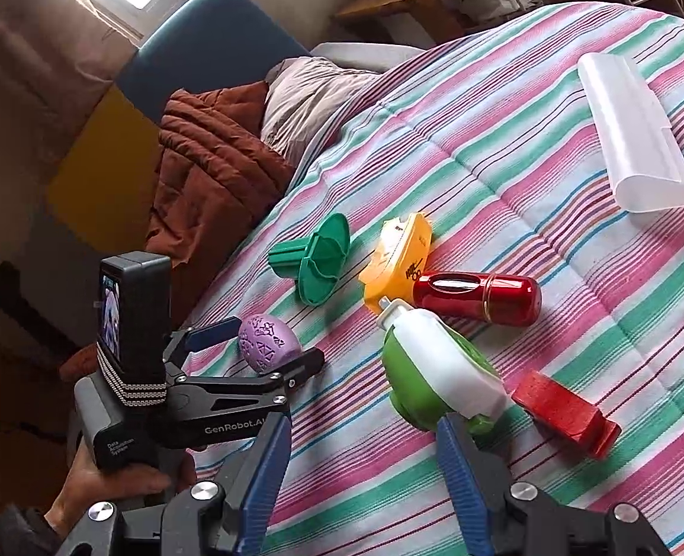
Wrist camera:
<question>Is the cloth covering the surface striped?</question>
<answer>Yes, it is striped.</answer>
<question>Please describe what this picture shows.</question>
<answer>Several colourful objects lie on a striped cloth while a hand holds a black gripper around a purple rounded item, with another gripper's jaws in the foreground.</answer>
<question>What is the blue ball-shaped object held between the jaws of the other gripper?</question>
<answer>The rounded object between those jaws is purple rather than blue, and it has a patterned surface.</answer>
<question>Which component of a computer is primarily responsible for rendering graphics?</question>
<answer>The graphics processing unit (GPU).</answer>
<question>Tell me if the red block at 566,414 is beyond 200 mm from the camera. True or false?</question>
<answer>False.</answer>
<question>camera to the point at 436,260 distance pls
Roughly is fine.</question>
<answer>236 mm.</answer>
